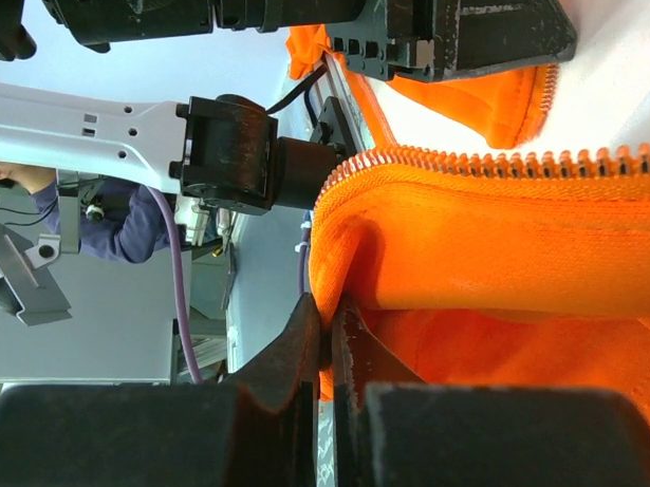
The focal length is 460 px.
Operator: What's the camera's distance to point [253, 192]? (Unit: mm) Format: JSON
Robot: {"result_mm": 370}
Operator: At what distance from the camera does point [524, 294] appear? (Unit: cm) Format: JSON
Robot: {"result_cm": 10.3}
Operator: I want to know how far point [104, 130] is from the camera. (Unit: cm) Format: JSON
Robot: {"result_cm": 33.4}
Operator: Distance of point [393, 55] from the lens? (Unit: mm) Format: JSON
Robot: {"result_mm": 165}
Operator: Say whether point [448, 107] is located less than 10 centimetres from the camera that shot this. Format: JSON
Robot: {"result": false}
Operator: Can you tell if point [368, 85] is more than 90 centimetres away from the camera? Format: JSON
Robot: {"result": false}
